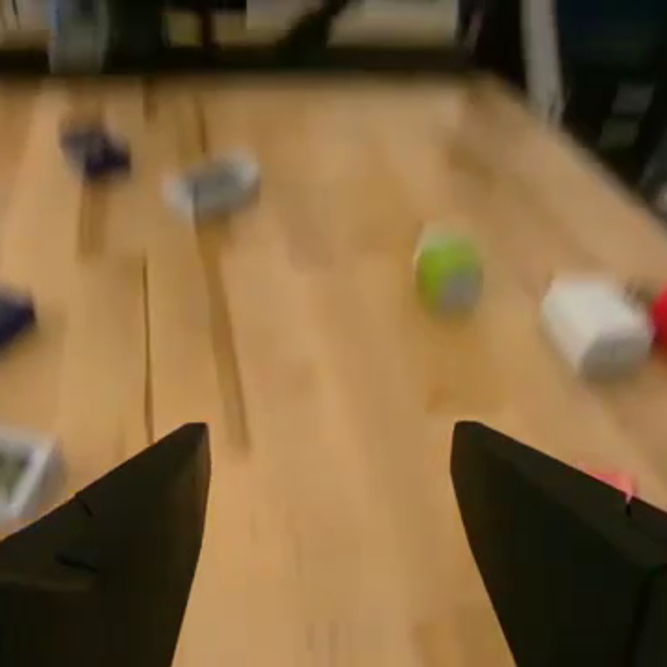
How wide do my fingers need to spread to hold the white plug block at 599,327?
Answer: 6.2 centimetres
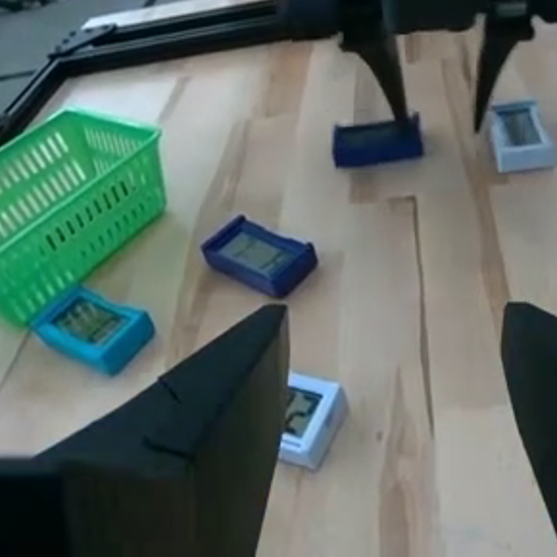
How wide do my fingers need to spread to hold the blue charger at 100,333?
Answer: 3.6 centimetres
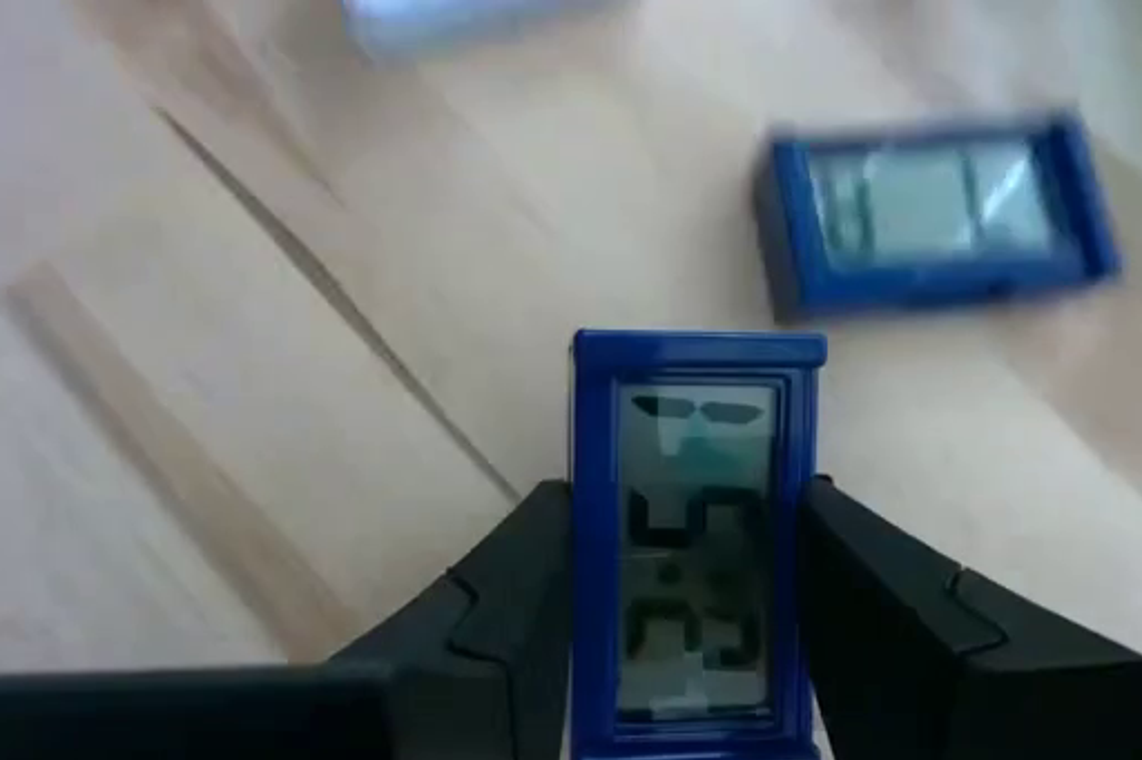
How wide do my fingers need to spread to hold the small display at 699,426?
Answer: 2.0 centimetres
